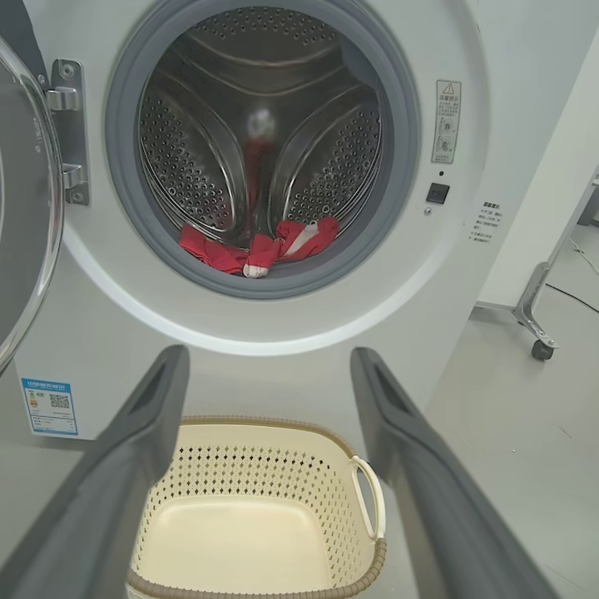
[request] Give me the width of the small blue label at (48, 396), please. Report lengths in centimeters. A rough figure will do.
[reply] 7 centimeters
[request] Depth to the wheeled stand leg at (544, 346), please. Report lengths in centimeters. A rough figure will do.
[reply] 106 centimeters
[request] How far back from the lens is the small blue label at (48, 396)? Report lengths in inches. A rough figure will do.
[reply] 22 inches
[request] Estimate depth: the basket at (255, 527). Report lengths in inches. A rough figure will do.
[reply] 21 inches
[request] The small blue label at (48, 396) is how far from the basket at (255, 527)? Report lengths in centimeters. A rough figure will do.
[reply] 33 centimeters
